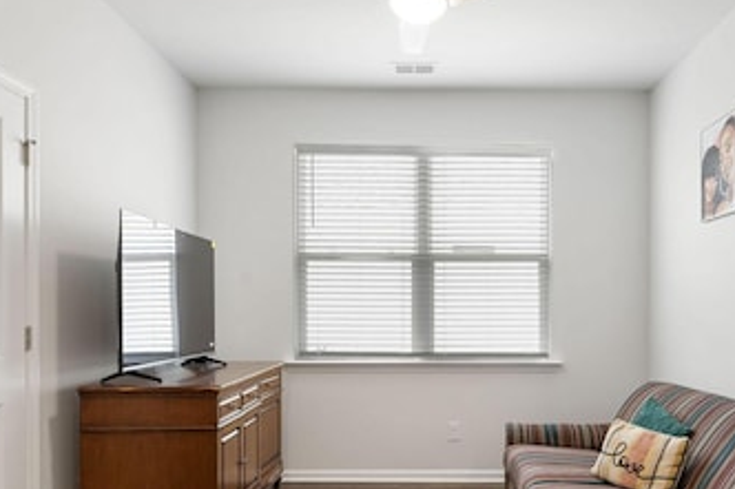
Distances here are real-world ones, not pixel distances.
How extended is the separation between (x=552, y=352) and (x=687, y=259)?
1136 mm

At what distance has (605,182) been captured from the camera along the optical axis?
4.64 m

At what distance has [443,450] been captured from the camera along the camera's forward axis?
4.50 m

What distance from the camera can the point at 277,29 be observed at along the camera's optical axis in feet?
12.7

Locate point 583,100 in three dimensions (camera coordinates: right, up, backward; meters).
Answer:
(1.52, 0.99, -4.70)

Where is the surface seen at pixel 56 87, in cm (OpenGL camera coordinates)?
(-133, 66, -315)

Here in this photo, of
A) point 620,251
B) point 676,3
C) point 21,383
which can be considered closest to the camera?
point 21,383

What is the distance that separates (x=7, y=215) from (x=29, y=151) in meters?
0.30

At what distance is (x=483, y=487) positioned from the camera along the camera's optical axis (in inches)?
169

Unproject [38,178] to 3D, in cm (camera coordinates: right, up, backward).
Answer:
(-134, 26, -296)

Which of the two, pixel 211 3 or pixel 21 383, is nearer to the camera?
pixel 21 383

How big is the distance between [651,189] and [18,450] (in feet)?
13.1

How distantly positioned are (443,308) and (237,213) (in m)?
1.58

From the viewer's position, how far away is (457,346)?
15.2 feet

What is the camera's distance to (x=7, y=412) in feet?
8.77

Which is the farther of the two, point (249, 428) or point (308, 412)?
point (308, 412)

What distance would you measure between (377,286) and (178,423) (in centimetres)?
207

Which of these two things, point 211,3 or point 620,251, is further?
point 620,251

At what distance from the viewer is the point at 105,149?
11.7ft

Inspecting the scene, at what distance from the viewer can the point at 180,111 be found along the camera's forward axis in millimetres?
4602

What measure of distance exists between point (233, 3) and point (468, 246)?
2136 mm

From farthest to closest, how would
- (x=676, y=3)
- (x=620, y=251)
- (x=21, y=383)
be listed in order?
(x=620, y=251), (x=676, y=3), (x=21, y=383)

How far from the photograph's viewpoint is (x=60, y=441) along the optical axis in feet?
9.91
